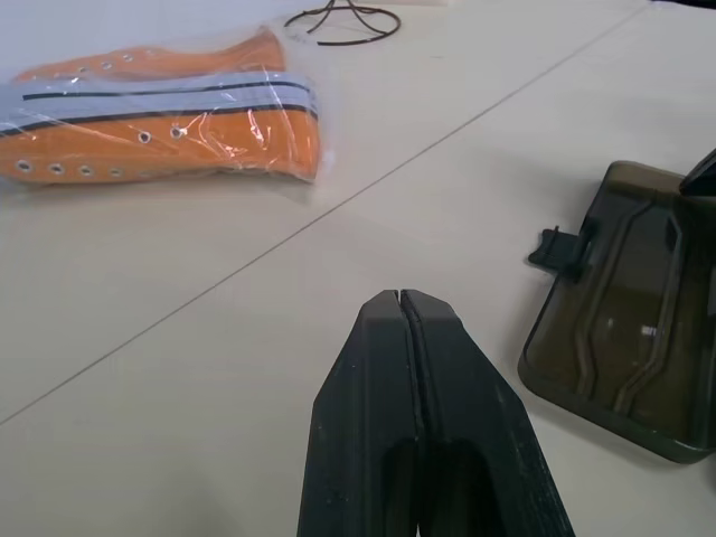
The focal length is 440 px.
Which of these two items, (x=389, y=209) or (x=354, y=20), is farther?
(x=354, y=20)

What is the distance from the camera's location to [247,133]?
270mm

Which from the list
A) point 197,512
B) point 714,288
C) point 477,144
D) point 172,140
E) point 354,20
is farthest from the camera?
point 354,20

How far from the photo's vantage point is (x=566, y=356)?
19.4 centimetres

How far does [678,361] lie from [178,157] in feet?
0.926

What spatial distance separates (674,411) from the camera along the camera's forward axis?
0.571 feet

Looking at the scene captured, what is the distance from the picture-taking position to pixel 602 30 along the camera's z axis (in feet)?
1.689

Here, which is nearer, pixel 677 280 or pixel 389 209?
pixel 677 280

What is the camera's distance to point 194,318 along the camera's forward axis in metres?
0.224

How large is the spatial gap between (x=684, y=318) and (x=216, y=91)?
28.0cm

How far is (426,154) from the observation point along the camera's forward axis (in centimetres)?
32.9

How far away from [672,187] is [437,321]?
0.273 meters

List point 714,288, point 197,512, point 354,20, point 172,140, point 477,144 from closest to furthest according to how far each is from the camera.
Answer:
point 197,512, point 714,288, point 172,140, point 477,144, point 354,20

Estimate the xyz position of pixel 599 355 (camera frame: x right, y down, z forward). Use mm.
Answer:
(107, 38, 194)

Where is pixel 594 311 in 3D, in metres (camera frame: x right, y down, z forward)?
(0.114, 0.020, 0.211)

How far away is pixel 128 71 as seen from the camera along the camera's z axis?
29.2 cm

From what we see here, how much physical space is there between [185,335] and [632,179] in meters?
0.282

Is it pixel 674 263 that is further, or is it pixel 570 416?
pixel 674 263

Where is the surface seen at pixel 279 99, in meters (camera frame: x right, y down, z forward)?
(-0.049, -0.106, 0.271)

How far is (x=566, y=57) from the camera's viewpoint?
1.506 ft

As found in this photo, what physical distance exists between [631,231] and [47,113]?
0.338 meters

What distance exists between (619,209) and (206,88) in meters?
0.259

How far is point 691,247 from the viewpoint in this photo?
236 millimetres
